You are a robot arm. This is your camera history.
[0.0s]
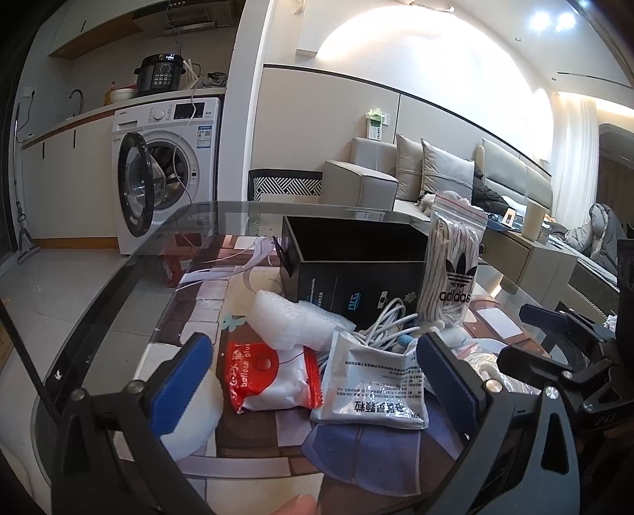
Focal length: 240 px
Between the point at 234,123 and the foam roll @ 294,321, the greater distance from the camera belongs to the point at 234,123.
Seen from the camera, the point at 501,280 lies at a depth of 0.384 m.
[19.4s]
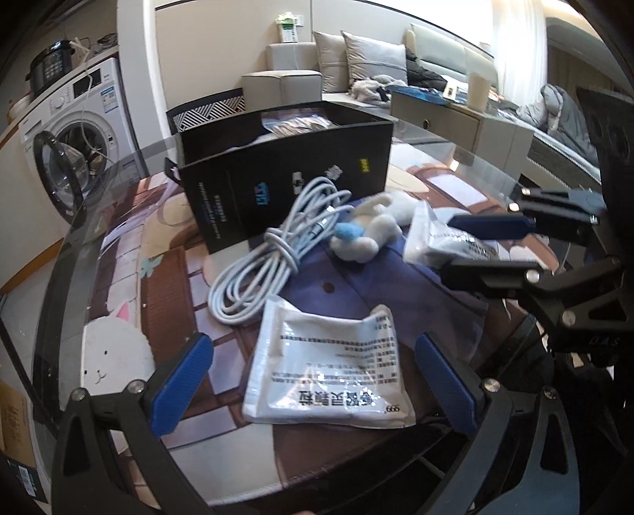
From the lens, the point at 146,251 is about 0.183 m away.
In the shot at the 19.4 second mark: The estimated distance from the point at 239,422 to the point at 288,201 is 0.154 m.
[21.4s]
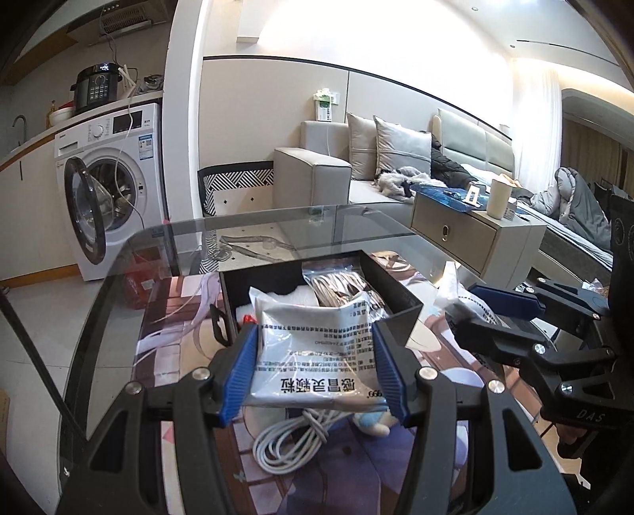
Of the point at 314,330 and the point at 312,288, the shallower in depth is the point at 314,330.
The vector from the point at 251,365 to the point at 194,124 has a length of 1.378 m.
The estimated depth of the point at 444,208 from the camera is 0.814 m.
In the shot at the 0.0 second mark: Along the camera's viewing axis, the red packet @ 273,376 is 0.141 m out.
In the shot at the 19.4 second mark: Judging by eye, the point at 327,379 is 0.107 m from the camera.
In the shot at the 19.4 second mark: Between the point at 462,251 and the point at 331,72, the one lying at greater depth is the point at 331,72.
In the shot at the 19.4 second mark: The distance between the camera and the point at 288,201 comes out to 0.183 m.
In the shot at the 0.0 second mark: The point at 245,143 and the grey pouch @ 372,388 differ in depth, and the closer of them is the grey pouch @ 372,388.
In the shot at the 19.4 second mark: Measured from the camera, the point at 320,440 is 0.093 m away.
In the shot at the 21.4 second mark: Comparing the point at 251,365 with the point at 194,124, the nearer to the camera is the point at 251,365.
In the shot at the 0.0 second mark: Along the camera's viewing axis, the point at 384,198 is 1.035 m out.
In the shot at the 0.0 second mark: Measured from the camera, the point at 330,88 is 1.398 m away.
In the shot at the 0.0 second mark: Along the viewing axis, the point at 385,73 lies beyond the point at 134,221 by 0.510 m.
